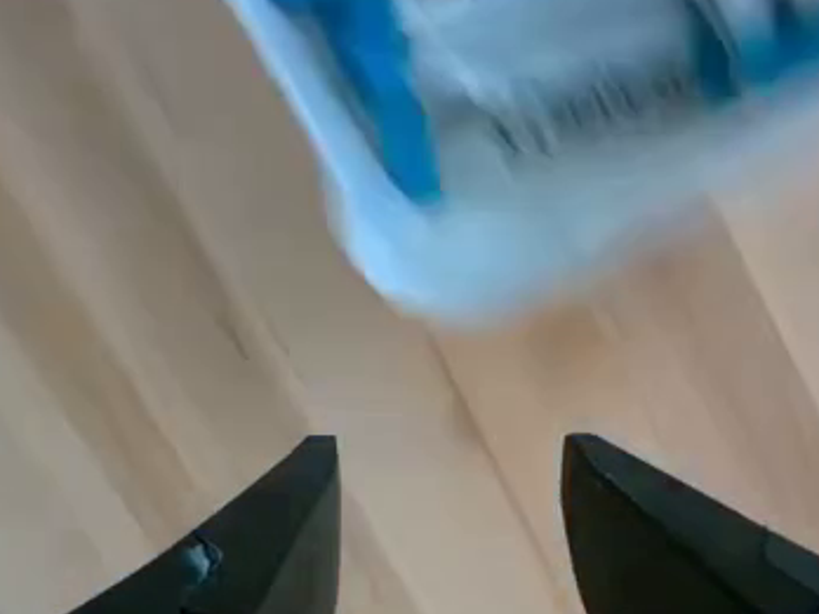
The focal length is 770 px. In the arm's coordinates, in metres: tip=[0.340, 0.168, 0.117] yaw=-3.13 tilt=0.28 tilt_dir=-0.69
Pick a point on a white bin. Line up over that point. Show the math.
White bin: pixel (467, 257)
Spot straight below the gripper: (522, 334)
Error right in the picture ≈ -0.010 m
Error up in the picture ≈ 0.026 m
Picture right, in the arm's axes = (cos(yaw), sin(yaw)) = (cos(-3.13), sin(-3.13)) = (-1.000, -0.012)
Picture up, in the arm's axes = (-sin(yaw), cos(yaw)) = (0.012, -1.000)
Move = error right · picture right + error up · picture up = -0.010 · (-1.000, -0.012) + 0.026 · (0.012, -1.000) = (0.010, -0.026) m
New position = tip + move = (0.340, 0.168) + (0.010, -0.026) = (0.350, 0.142) m
Length of the move = √(0.010² + (-0.026)²) = 0.028 m
Lined up to begin with (within 0.02 m)? 0.028 ≥ 0.02, so no
